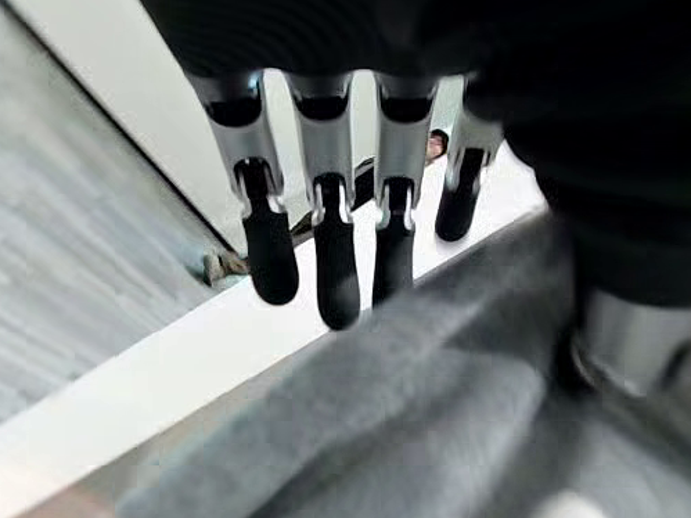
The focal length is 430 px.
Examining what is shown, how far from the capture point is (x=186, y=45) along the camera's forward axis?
0.248 ft

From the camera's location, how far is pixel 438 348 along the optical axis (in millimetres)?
97

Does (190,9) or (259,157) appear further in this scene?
(259,157)

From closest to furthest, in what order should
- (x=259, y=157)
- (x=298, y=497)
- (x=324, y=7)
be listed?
1. (x=324, y=7)
2. (x=298, y=497)
3. (x=259, y=157)

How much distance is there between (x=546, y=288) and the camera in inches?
4.20

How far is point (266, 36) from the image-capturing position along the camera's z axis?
7.0cm

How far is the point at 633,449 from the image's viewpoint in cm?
11.2

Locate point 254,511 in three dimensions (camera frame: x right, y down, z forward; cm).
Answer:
(-1.8, 5.1, 8.7)

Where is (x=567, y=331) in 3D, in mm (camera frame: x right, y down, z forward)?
(58, 19, 107)

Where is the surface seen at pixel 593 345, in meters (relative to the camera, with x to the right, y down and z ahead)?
(0.062, 0.021, 0.101)

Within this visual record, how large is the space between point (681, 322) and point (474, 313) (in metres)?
0.04

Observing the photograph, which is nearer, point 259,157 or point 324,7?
point 324,7

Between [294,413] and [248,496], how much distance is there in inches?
0.74

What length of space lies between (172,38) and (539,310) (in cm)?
9.7

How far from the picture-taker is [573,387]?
114 millimetres

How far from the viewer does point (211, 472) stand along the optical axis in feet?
0.34

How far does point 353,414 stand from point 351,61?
2.63 inches

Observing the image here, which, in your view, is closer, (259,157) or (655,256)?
(655,256)

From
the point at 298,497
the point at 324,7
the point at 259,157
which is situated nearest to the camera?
the point at 324,7

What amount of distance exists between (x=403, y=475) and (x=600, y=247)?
0.196 feet

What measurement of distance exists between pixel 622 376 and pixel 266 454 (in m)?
0.09

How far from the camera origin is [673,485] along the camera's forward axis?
0.11 metres

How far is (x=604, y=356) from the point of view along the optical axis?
101 millimetres
